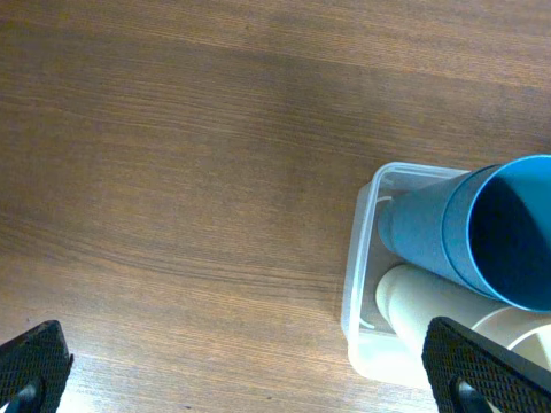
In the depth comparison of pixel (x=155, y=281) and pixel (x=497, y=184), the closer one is pixel (x=497, y=184).
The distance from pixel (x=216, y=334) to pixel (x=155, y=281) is 90 mm.
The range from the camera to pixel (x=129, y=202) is 414 mm.
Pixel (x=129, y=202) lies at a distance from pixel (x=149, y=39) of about 192 mm.
